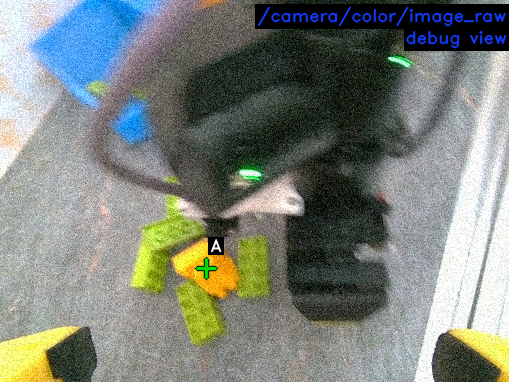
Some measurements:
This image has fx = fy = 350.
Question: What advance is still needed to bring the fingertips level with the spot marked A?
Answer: Approx. 224 millimeters

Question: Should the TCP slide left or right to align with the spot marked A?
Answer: Left

